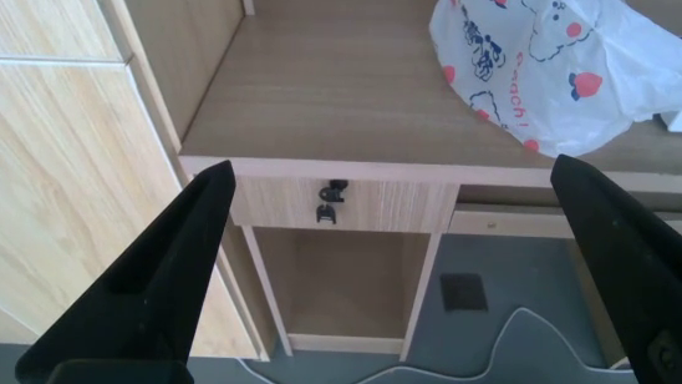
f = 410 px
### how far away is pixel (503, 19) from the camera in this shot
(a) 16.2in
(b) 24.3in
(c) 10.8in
(a)

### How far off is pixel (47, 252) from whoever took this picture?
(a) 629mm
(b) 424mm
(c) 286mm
(a)

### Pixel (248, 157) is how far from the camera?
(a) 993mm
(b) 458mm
(b)

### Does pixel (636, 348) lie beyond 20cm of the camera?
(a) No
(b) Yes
(a)

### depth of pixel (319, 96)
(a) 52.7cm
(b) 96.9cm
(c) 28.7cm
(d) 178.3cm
(a)

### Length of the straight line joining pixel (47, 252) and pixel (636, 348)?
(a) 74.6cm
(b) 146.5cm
(a)

